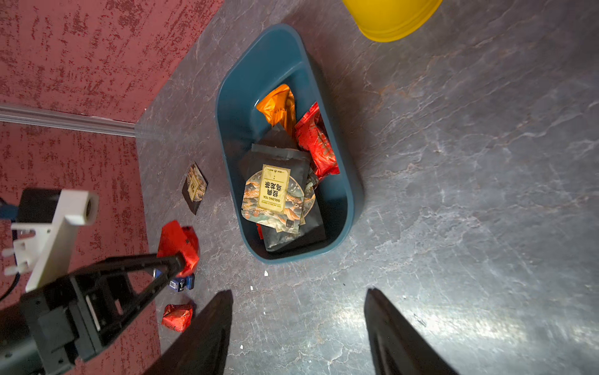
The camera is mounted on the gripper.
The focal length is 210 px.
Question: I'm trying to aim at the yellow cup seen at x=387, y=20 — tell me the sideways and up/down shift. Give it in centimeters. Return JSON. Positive means left and up.
Answer: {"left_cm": -8.4, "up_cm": 12.7}

Question: If the gripper moves 10 cm in the direction it points, is it still short of the yellow cup seen at x=387, y=20, or not? Return JSON.
Answer: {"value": true}

